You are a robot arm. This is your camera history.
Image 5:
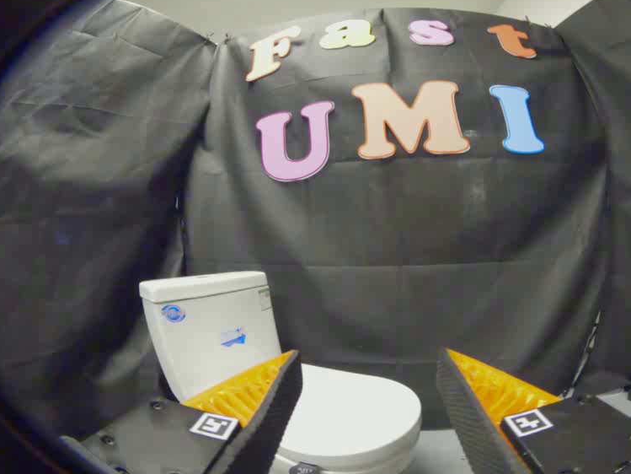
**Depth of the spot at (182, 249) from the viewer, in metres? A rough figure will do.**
~1.02 meters.

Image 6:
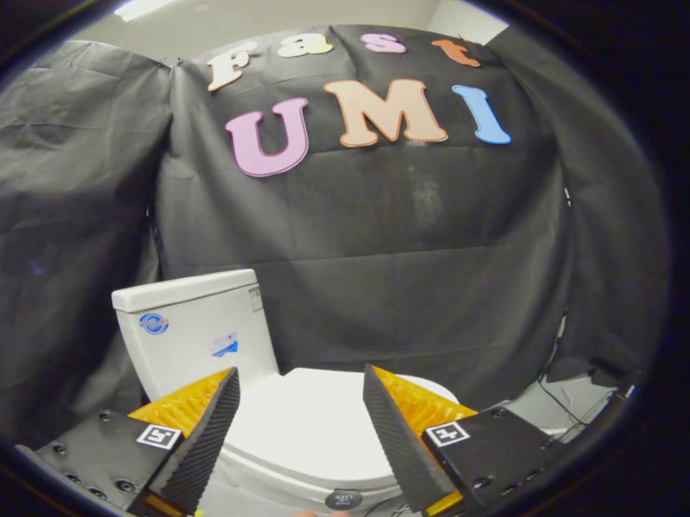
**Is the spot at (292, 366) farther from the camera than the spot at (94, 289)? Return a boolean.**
True

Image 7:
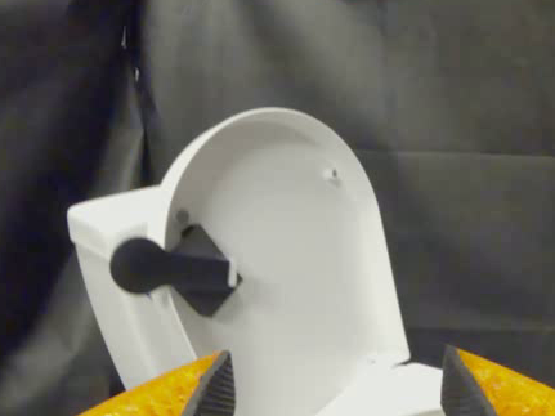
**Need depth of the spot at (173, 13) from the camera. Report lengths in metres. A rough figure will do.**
~0.79 meters.

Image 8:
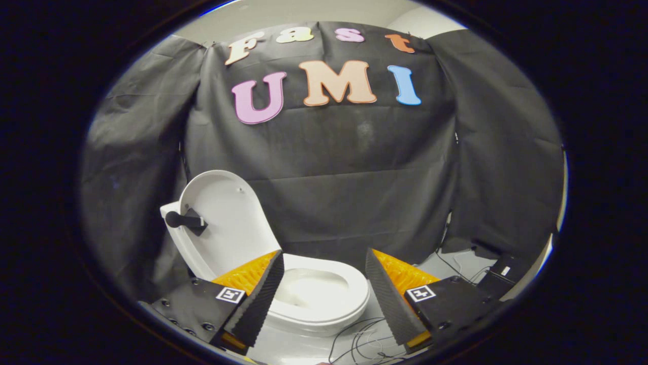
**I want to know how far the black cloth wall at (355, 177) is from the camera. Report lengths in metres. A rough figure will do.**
~0.76 meters.

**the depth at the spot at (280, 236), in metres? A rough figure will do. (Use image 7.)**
~0.45 meters.

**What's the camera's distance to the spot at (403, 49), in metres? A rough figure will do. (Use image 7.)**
~0.64 meters.

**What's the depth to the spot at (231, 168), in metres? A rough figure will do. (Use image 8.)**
~0.76 meters.

